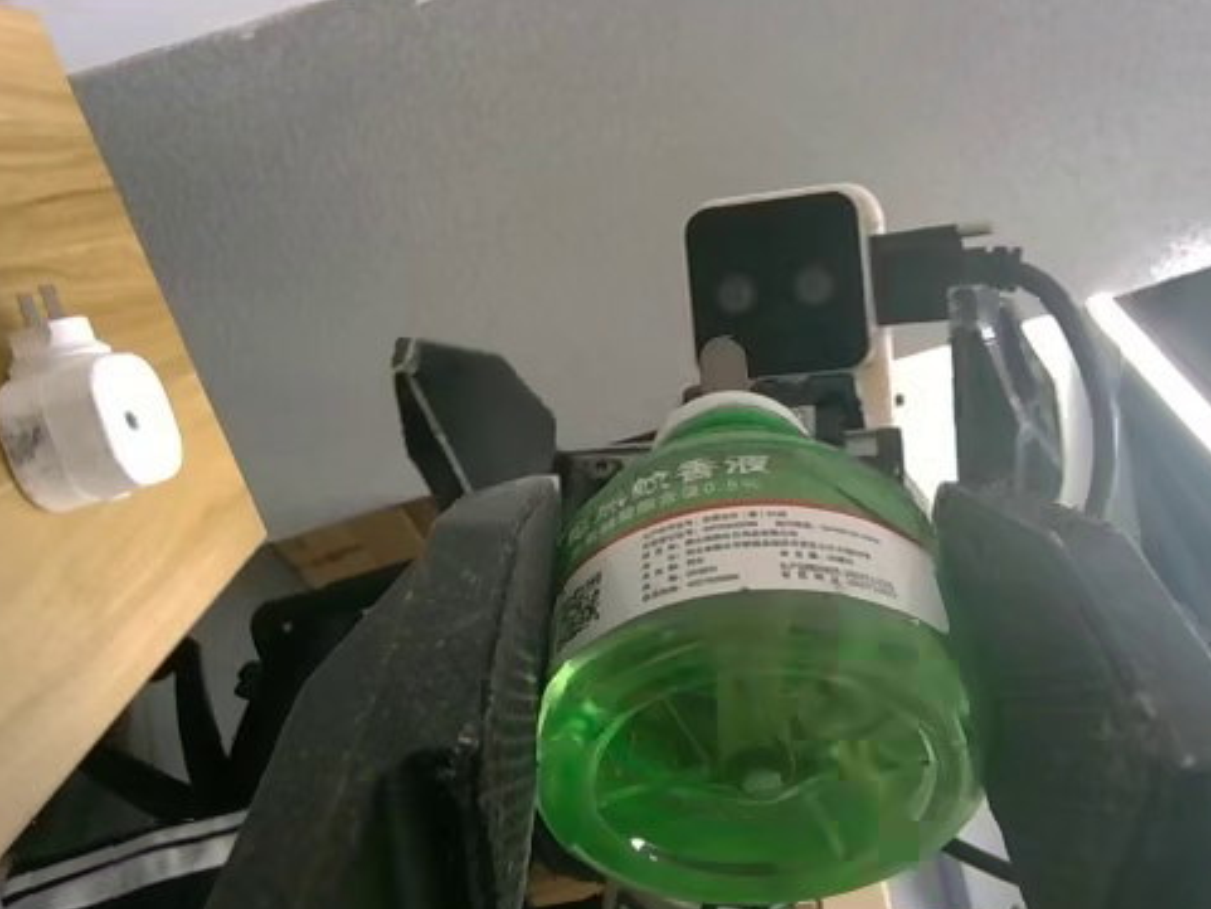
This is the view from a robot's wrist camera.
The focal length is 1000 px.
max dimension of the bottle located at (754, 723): 61 mm
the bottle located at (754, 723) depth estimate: 88 mm
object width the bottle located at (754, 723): 35 mm
